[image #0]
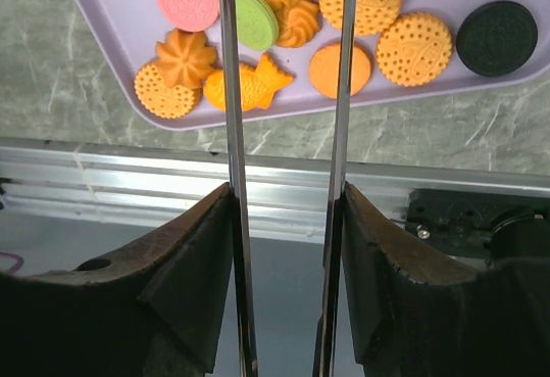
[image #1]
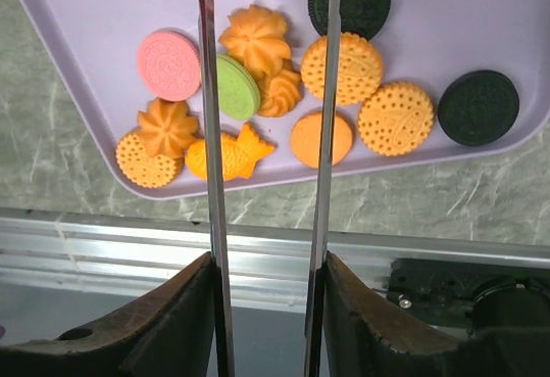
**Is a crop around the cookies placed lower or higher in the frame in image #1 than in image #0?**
lower

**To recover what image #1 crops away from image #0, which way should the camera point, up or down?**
down

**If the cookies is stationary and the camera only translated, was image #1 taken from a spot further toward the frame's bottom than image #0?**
no

